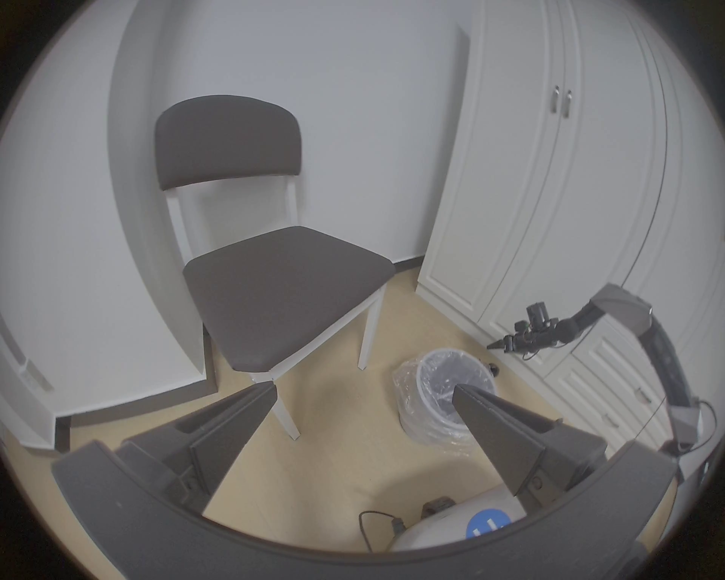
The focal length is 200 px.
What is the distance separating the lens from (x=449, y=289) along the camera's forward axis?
933 mm

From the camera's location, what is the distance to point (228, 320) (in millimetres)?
247

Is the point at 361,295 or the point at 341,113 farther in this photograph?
the point at 341,113

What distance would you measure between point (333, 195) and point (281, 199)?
21.2cm

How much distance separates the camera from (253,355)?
214 mm

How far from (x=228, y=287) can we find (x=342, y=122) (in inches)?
27.06

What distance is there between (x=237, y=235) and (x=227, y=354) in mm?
531

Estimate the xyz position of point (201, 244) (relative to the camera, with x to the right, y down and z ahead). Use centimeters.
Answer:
(-53.2, -15.1, 52.2)

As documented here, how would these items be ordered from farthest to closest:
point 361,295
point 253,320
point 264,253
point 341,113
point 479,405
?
point 341,113
point 264,253
point 361,295
point 253,320
point 479,405

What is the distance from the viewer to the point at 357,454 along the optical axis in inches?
17.95

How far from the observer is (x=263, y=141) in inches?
15.11

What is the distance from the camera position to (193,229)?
1.581ft

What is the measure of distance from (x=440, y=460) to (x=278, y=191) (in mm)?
1018

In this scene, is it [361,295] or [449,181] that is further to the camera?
[449,181]

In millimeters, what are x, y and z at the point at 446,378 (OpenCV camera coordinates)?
(252, 262, 527)

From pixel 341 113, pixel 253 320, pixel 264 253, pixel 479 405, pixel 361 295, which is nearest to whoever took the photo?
pixel 479 405

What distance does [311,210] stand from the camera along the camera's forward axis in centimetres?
72.3

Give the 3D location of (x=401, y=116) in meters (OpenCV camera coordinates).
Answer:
(0.174, -0.769, 0.675)

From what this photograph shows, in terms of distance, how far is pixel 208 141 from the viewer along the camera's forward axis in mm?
283

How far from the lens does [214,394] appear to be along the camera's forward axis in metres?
0.510

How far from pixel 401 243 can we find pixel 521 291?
0.722 meters

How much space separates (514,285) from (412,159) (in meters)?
0.754

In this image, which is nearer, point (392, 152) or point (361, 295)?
point (361, 295)
